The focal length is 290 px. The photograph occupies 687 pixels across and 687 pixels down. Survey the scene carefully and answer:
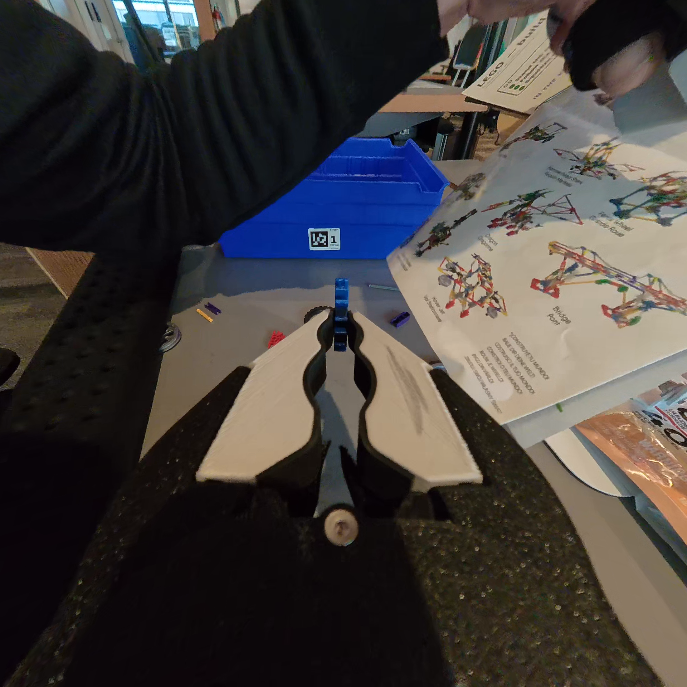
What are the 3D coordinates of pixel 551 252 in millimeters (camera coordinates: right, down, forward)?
(99, -44, 138)

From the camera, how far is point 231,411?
0.079 m

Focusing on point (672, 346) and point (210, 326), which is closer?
point (672, 346)

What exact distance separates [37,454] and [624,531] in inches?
14.73

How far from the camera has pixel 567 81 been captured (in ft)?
0.723

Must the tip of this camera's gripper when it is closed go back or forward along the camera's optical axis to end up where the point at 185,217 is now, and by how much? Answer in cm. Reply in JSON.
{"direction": "forward", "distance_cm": 7.8}

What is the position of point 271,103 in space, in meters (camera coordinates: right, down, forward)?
(-0.046, -0.153, 0.183)

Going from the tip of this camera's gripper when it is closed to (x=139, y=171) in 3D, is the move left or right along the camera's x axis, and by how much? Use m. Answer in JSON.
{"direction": "left", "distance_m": 0.141}

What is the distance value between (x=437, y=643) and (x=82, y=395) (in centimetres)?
26.9

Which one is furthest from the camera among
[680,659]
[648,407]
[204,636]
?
[648,407]

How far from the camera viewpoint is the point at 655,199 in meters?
0.125

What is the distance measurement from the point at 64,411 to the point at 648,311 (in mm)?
330

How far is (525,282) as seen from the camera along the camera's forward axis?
13.8 centimetres

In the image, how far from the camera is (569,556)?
2.02 inches

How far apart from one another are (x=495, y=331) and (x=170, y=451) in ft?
0.443

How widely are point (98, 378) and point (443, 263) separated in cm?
26.6

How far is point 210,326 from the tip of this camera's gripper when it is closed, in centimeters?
20.3

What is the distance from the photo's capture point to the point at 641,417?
0.225 m

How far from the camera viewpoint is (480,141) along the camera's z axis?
354.5 cm

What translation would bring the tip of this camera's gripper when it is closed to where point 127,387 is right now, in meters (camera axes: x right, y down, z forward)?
(-0.166, 0.049, 0.069)

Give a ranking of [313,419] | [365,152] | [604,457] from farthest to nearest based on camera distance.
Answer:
[365,152]
[604,457]
[313,419]

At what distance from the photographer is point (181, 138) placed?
0.200m

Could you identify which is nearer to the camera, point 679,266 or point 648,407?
point 679,266

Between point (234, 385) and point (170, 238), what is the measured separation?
0.215m

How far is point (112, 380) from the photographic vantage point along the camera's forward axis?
22.3cm

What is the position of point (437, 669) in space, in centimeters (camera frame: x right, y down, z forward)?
(1.2, 4.2, 3.7)

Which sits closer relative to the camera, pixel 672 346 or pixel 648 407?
pixel 672 346
